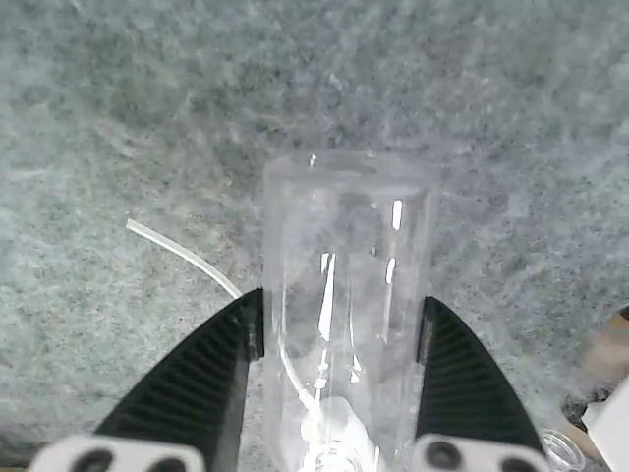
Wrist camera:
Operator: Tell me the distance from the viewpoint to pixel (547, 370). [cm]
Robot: Approximately 18.0 centimeters.
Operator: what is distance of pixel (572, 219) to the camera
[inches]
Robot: Depth: 5.9 inches.
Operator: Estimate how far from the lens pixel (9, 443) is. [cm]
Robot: It's about 19.8 centimeters away.
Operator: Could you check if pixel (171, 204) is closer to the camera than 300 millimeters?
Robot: Yes
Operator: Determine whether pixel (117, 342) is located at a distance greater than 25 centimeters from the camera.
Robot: No
